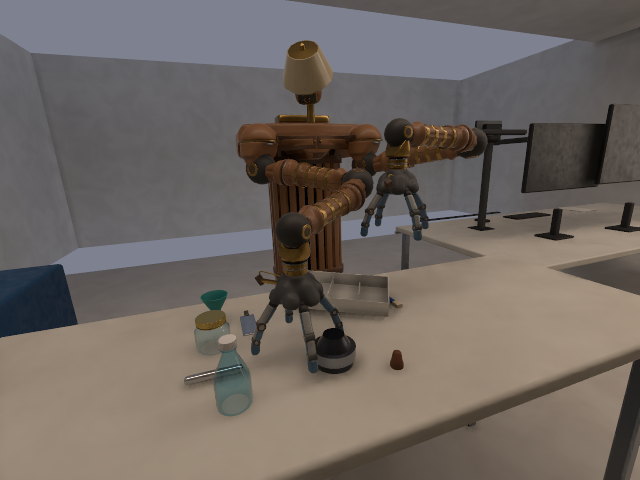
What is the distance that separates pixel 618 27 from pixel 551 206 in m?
2.947

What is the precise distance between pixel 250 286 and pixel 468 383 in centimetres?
324.6

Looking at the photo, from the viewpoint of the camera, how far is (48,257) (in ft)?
15.792

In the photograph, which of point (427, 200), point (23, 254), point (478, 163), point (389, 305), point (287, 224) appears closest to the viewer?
point (287, 224)

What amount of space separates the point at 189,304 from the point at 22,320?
2.075 meters

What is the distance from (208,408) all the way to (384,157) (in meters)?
1.098

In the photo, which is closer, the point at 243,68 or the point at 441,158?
the point at 441,158

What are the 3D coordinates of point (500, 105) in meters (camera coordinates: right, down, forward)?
(4.107, -3.061, 6.806)

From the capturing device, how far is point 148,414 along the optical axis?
59.5 cm

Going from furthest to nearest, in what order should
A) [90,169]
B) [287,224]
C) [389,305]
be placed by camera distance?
[90,169]
[389,305]
[287,224]

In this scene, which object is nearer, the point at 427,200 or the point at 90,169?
the point at 90,169

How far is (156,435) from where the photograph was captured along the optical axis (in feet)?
1.796

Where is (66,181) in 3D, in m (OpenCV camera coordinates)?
(-4.704, -1.085, 5.550)

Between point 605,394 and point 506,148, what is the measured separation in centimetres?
632.5

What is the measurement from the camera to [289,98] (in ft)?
21.351

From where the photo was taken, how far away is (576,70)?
17.549 ft

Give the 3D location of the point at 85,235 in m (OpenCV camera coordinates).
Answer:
(-4.575, -0.088, 5.836)

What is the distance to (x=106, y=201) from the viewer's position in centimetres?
582.5

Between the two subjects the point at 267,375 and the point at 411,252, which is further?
the point at 411,252

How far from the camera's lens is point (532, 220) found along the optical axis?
10.398ft

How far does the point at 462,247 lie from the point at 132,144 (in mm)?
6140

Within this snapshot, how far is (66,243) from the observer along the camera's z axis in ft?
17.782

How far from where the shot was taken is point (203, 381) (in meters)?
0.682
